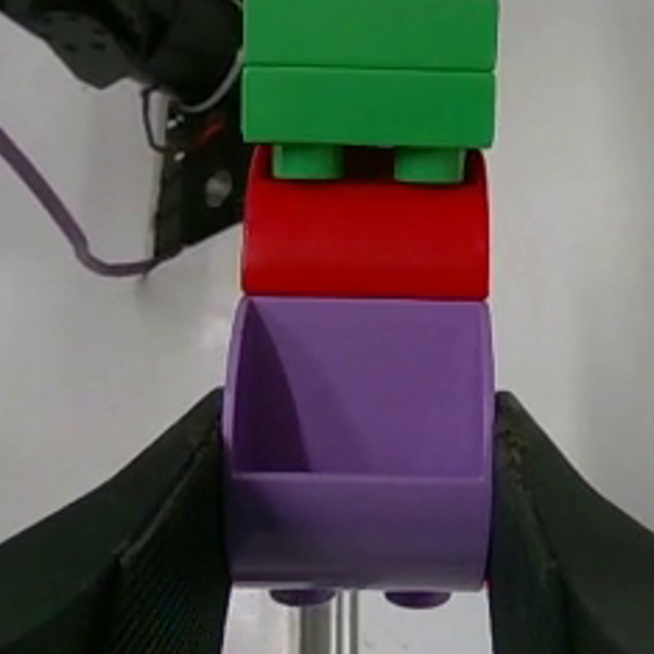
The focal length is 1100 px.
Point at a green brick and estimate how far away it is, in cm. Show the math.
Location: (333, 29)
Edges: (243, 26), (495, 33)
Size in the image = sqrt((495 - 243)^2 + (33 - 26)^2) = 252 px
True size ≈ 3.1 cm
Depth = focal length * true size / size in the image = 1100 * 3.1 / 252 = 13.5 cm
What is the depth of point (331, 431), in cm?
13.6
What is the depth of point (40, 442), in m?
0.634
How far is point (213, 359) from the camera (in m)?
0.540
